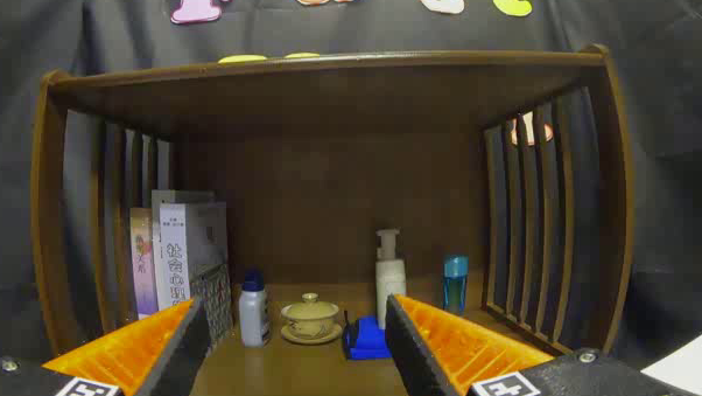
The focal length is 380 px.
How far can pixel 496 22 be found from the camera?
3.913ft

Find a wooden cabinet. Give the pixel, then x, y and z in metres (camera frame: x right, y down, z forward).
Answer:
(329, 101), at (-0.021, -0.114, 0.382)

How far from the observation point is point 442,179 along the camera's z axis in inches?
25.24

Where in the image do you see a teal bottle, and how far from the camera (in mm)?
(456,284), 539 mm

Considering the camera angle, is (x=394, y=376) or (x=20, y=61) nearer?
(x=394, y=376)

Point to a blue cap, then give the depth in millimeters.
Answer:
[253, 282], 499 millimeters

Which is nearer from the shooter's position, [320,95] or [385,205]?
[320,95]

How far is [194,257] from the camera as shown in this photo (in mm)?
428

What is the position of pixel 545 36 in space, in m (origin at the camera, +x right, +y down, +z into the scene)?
(0.782, -0.659, 1.215)

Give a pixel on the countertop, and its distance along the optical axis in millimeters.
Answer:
(294, 393), 382 millimeters

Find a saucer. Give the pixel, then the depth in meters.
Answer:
(324, 338), 0.520 meters

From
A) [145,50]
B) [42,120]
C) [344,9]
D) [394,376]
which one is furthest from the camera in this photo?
[344,9]

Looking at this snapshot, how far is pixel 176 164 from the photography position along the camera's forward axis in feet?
2.010

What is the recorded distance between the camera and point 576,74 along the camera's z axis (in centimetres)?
31.4

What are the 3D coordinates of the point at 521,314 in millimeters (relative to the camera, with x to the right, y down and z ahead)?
(247, 198, 486)

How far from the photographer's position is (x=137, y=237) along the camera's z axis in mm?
437

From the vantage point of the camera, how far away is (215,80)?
0.936 ft

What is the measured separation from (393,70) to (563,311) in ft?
1.203

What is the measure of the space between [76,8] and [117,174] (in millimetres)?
1066

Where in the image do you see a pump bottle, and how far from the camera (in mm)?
(390, 277), 550 mm

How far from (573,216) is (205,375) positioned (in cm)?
47.8

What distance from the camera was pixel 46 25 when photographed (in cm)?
76.4

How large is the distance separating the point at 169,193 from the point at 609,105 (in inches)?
19.58
